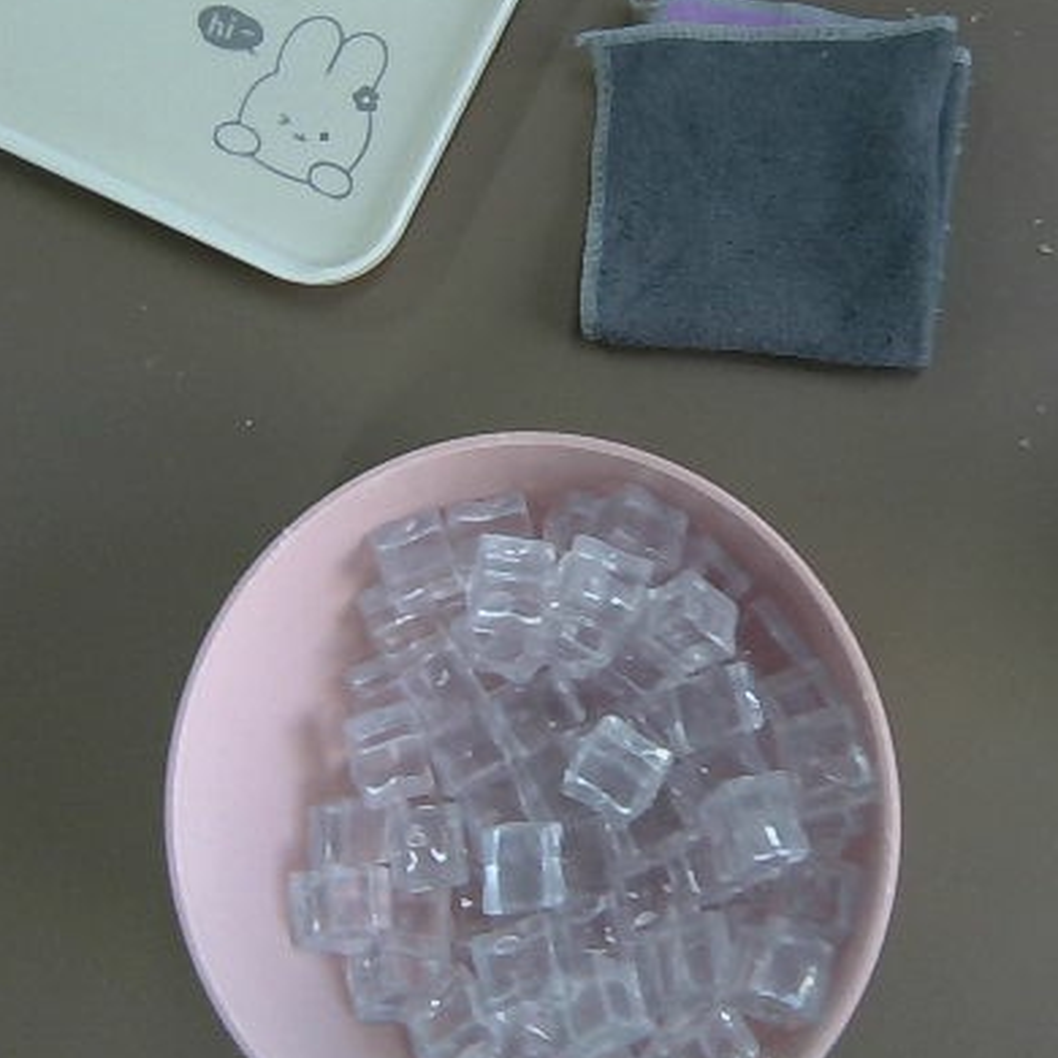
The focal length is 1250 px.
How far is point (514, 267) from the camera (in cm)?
45.5
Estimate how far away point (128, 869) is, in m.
0.442
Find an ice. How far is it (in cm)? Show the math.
Location: (617, 771)
Edges: (576, 747), (658, 789)
Size in pixels = √((658 − 576)² + (789 − 747)²) = 92 px
Physical size ≈ 2.7 cm
Distance from the camera = focal length × physical size / size in pixels = 1250 × 2.7 / 92 = 36.7 cm
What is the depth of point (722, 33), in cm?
44.4
